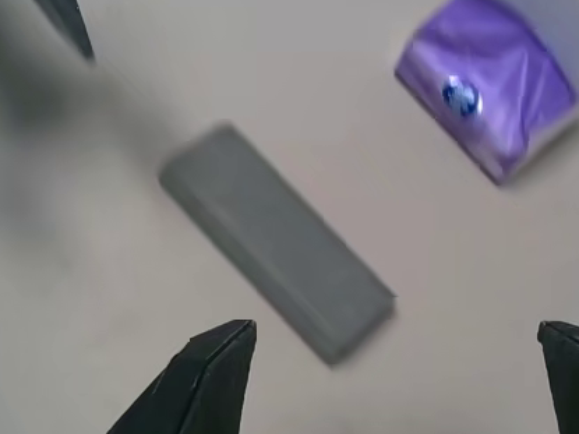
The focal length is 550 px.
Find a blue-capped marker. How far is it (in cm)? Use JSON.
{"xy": [462, 95], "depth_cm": 37.2}
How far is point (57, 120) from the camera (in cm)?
33.7
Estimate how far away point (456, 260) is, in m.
0.378
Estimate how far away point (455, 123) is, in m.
0.389
